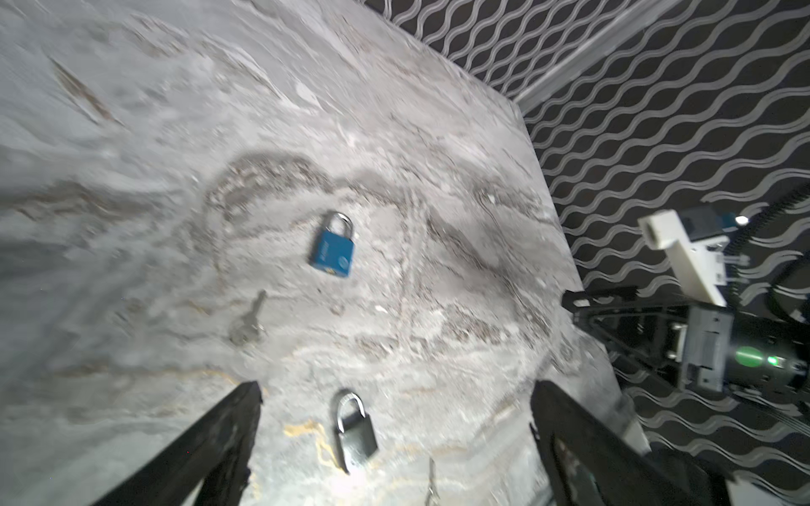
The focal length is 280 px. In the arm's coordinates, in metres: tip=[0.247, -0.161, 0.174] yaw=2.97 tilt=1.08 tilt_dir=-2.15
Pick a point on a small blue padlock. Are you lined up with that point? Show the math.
Small blue padlock: at (336, 246)
Going straight down, the gripper lands at: (260, 398)
Offset right in the picture ≈ 0.040 m
Offset up in the picture ≈ 0.122 m
Picture right, in the arm's axes = (cos(yaw), sin(yaw)) = (cos(2.97), sin(2.97)) = (-0.985, 0.171)
Picture up, in the arm's axes = (-sin(yaw), cos(yaw)) = (-0.171, -0.985)
Move = offset right × picture right + offset up × picture up = 0.040 × (-0.985, 0.171) + 0.122 × (-0.171, -0.985) = (-0.060, -0.113) m
New position = tip + move = (0.247, -0.161) + (-0.060, -0.113) = (0.187, -0.274) m
Length of the move = √((-0.060)² + (-0.113)²) = 0.128 m
Lined up (within 0.02 m)? 0.128 ≥ 0.02, so no
